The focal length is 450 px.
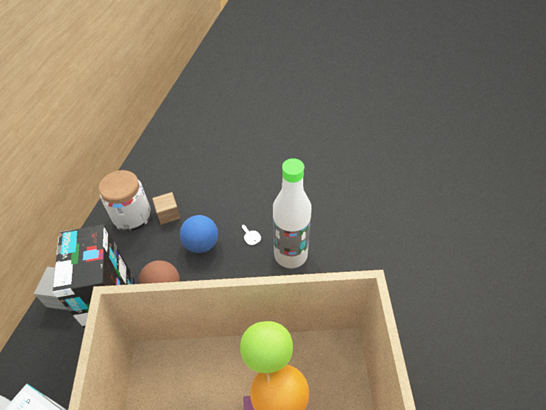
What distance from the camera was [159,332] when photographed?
2.264 ft

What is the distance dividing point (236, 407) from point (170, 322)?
15.4 centimetres

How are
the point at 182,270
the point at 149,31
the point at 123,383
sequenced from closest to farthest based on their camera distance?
the point at 123,383 < the point at 182,270 < the point at 149,31

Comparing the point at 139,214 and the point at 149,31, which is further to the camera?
the point at 149,31

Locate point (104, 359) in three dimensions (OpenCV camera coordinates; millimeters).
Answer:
(-218, 199, 583)

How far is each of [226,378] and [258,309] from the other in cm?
12.6

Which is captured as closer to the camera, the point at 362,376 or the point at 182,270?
the point at 362,376

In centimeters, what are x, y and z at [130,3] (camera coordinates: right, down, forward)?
(-43.8, -61.8, 138.7)

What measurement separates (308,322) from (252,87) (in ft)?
2.060

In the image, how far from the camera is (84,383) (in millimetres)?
516

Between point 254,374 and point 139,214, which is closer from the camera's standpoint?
point 254,374

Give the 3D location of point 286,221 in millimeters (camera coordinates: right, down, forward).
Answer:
(20, 24, 684)

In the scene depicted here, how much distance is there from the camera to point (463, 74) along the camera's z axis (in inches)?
43.97

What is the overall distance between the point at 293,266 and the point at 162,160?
1.239ft

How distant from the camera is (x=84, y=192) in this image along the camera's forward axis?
1.356 meters

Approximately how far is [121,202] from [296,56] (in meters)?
0.639

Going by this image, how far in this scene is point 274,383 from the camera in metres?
0.555

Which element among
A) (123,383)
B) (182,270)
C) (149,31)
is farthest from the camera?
(149,31)

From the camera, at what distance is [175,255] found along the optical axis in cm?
81.4

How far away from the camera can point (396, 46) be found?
1194mm

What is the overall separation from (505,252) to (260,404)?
523mm

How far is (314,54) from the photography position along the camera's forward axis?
118.0 centimetres

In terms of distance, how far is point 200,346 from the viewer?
0.708m
